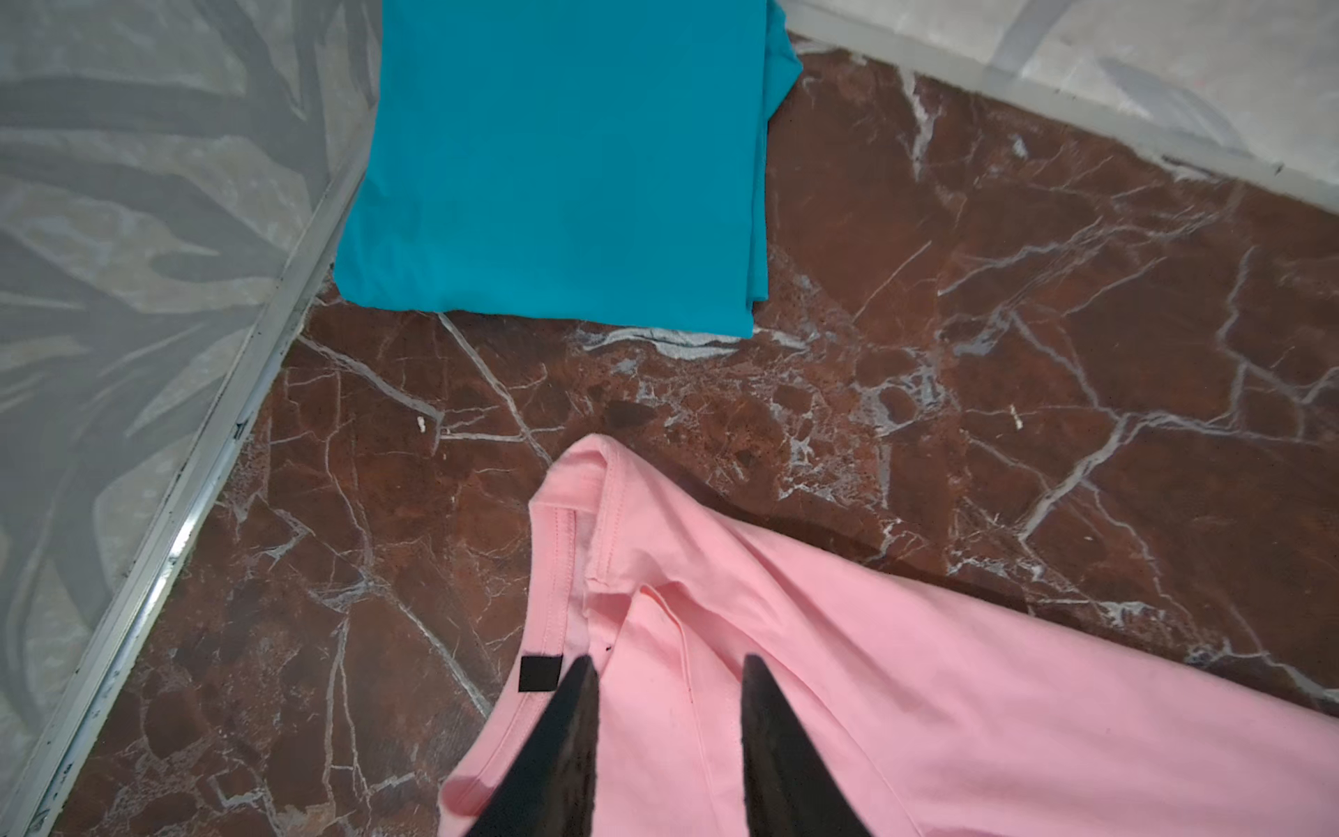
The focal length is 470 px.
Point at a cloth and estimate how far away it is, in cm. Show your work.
Position in the image: (560, 190)
Edges: (373, 138), (764, 168)
Size in pixels = √((764 - 373)² + (168 - 138)²) = 392 px
True size ≈ 21.8 cm
Distance = focal length × true size / size in pixels = 470 × 21.8 / 392 = 26.1 cm
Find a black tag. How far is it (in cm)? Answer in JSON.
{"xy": [541, 669], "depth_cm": 24.7}
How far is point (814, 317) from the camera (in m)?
0.26
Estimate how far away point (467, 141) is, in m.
0.26
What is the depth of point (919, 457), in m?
0.25
